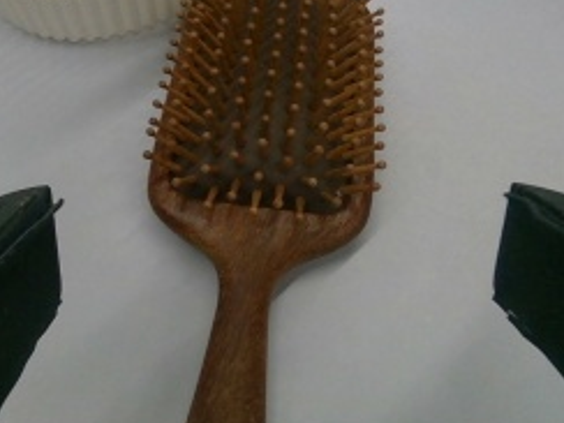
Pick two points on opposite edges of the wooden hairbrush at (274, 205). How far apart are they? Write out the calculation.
True span ~ 7.6 cm
Edge pixels: (153, 205), (368, 205)
Apparent span = 368 - 153 = 215 px
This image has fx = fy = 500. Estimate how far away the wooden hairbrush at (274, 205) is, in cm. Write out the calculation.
Distance from the camera = focal length * true span / apparent span = 500 * 7.6 / 215 = 17.7 cm
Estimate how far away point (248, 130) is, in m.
0.183
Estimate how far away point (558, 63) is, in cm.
22.5
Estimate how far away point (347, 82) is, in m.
0.194
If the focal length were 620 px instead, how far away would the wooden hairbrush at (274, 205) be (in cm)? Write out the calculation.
Distance from the camera = focal length * true span / apparent span = 620 * 7.6 / 215 = 21.9 cm
